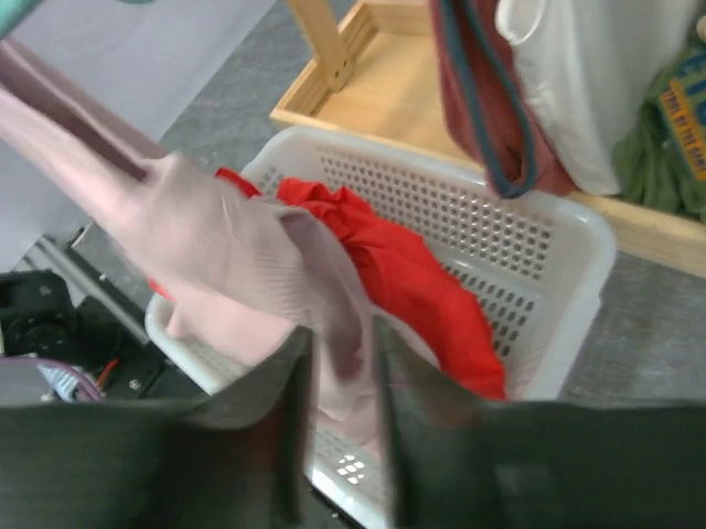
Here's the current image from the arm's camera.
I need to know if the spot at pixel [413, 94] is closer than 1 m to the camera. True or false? True.
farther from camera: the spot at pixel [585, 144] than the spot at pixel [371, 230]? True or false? False.
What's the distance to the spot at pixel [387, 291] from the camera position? 0.39 m.
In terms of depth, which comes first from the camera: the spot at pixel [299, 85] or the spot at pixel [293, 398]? The spot at pixel [293, 398].
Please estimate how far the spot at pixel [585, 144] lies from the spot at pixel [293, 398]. 0.31 m.
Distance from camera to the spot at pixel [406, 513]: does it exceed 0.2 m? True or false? False.
